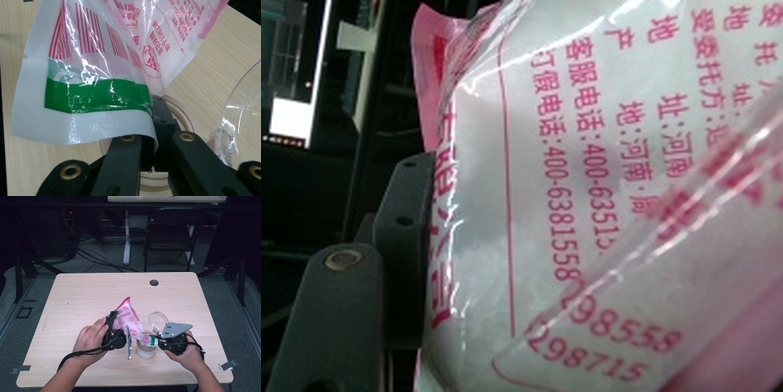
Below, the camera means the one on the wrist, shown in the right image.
**Question:** Next: the point at (264,27) or the point at (373,143), which is closer to the camera? Return JSON.
**Answer:** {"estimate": "point at (373,143)"}

**Question:** Say the depth of the point at (293,48). Give it in m. Return JSON.
**Answer:** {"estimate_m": 1.48}

**Question:** Between the point at (379,54) and the point at (284,1), which is at greater depth? Return JSON.
**Answer:** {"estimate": "point at (284,1)"}

**Question:** Please determine how far apart the point at (369,19) and the point at (293,48) are. Give it in m. Return JSON.
**Answer:** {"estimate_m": 0.43}

**Question:** Find the real distance, not the image one, between the point at (264,27) and the point at (379,54). Give it in m. Return JSON.
**Answer:** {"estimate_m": 0.68}

